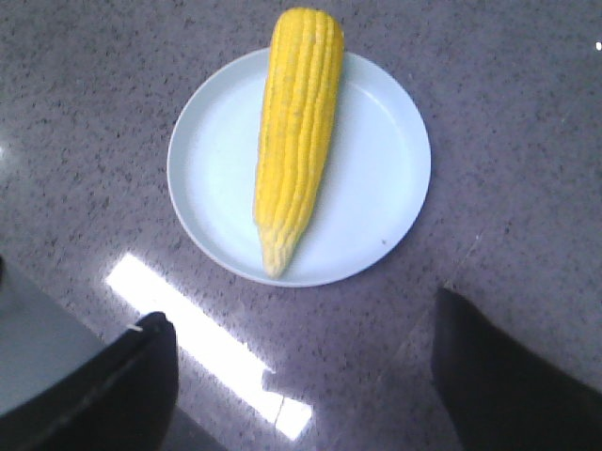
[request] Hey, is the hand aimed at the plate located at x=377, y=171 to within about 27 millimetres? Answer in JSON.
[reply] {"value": false}
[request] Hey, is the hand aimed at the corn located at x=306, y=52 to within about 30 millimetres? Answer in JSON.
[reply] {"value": false}
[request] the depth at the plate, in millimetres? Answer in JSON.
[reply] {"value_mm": 336}
